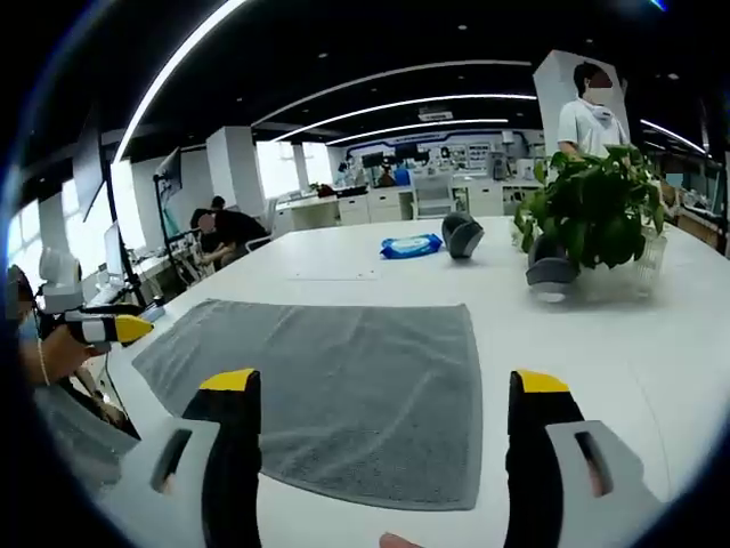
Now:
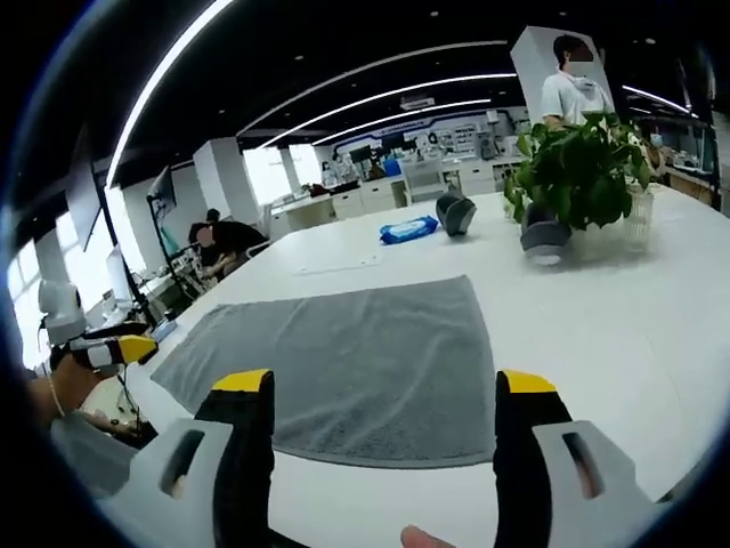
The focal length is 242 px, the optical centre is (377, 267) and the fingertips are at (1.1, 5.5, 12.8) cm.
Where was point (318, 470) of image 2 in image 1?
[287, 494]
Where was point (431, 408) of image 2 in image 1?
[411, 448]
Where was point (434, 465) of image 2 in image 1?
[406, 507]
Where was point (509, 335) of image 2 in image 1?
[503, 377]
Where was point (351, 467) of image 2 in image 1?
[321, 497]
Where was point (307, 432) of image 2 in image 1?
[279, 452]
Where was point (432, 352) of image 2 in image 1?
[421, 387]
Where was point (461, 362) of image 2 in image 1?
[449, 402]
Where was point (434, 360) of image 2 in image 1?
[421, 396]
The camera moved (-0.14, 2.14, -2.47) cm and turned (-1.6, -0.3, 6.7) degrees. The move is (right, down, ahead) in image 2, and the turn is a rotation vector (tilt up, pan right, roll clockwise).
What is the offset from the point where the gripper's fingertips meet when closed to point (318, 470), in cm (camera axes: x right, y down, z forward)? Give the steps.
Same point in image 1: (287, 494)
Lens distortion: too large to triangulate
Depth by eye ≈ 17.3 cm
Right of the camera ≈ -5.9 cm
Down from the camera ≈ 20.5 cm
From the fingertips = (right, down, depth) - fingertips = (-5.9, 20.5, 17.3) - (1.1, 5.5, 12.8) = (-7.0, 15.0, 4.5) cm
Is that point where the fingertips would close? no
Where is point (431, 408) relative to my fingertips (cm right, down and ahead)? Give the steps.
Same point in image 1: (411, 448)
Lens distortion: too large to triangulate
Depth by eye ≈ 22.0 cm
Right of the camera ≈ 5.8 cm
Down from the camera ≈ 14.9 cm
From the fingertips = (right, down, depth) - fingertips = (5.8, 14.9, 22.0) - (1.1, 5.5, 12.8) = (4.7, 9.4, 9.2) cm
Is that point where the fingertips would close? no
